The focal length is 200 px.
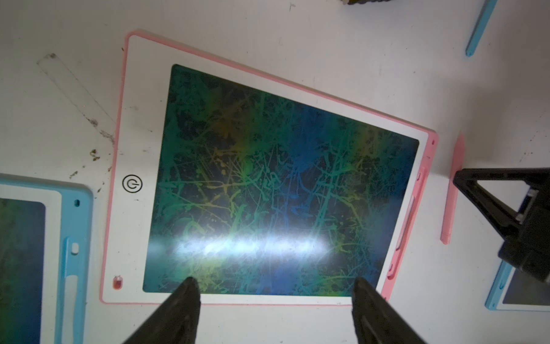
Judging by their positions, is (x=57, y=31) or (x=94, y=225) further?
(x=94, y=225)

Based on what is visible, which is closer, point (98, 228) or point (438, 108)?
point (98, 228)

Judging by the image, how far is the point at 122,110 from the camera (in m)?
0.143

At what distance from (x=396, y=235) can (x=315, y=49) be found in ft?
0.651

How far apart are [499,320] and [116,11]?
570mm

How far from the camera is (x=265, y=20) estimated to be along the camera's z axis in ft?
0.515

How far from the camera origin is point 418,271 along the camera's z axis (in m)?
0.247

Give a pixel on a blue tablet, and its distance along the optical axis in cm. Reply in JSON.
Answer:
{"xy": [76, 228], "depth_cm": 14.7}

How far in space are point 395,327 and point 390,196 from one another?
0.567 ft

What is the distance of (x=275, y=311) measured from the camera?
206 mm

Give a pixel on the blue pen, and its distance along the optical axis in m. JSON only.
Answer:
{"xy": [482, 22], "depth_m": 0.206}

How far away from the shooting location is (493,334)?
12.29 inches

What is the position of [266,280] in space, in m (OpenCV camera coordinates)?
(-0.008, 0.096, 0.195)

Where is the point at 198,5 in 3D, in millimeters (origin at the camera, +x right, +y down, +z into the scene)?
(-54, -110, 145)

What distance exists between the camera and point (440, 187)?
232mm

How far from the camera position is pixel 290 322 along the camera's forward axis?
213mm

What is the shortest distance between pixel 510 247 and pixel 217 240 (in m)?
0.250

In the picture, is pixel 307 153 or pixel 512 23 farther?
pixel 512 23

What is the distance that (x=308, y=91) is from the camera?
17.4 centimetres
